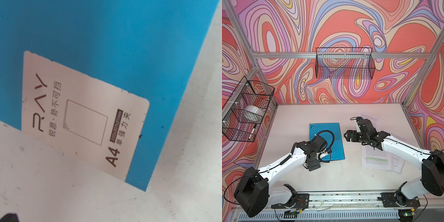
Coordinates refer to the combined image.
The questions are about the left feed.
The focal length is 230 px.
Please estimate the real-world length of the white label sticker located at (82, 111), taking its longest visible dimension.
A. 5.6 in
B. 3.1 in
B
